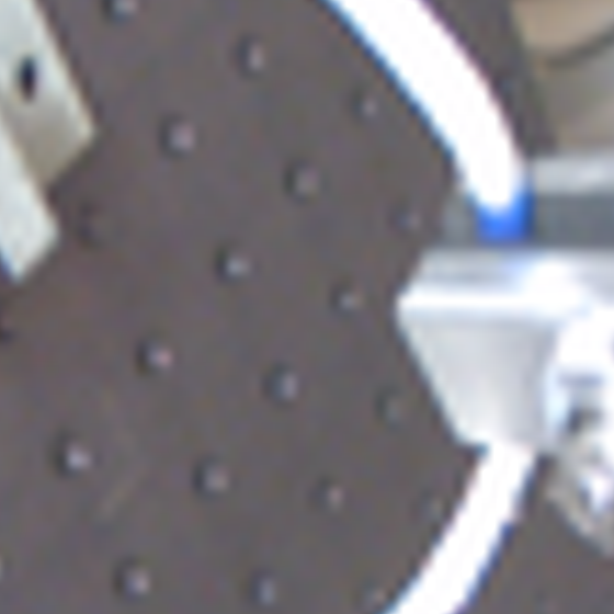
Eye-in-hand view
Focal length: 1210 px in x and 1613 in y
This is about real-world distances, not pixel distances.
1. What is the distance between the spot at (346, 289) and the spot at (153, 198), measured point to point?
Straight line: 2.3 inches.
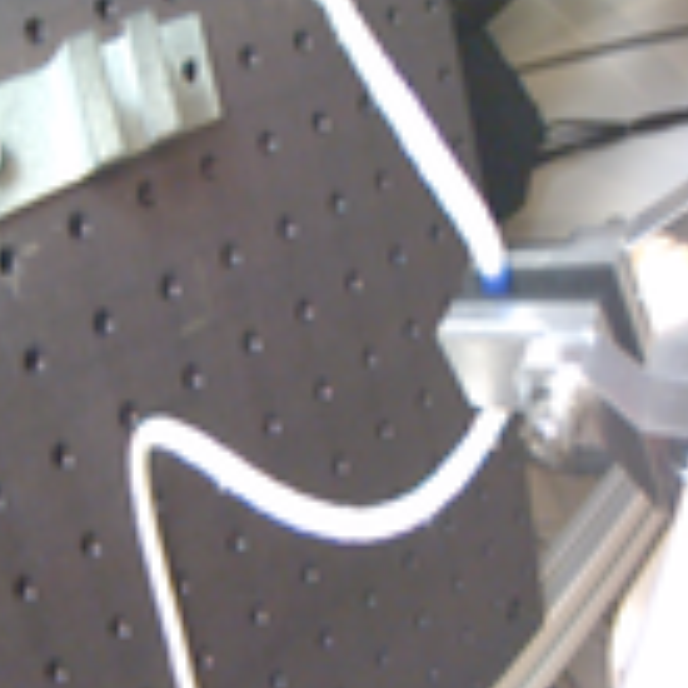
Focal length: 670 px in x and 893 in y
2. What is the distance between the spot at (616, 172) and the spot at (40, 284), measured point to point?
Straight line: 36.7 inches.
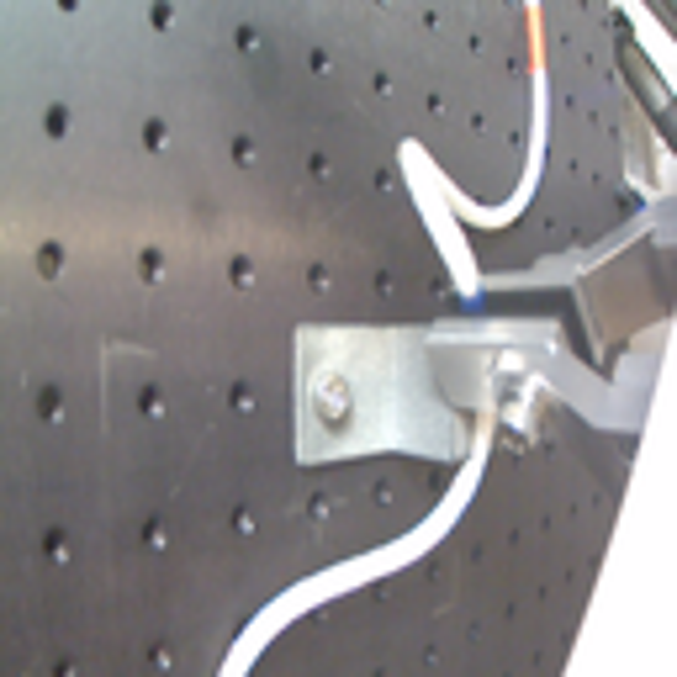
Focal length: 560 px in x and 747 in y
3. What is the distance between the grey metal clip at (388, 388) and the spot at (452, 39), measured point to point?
Straight line: 4.0 inches.
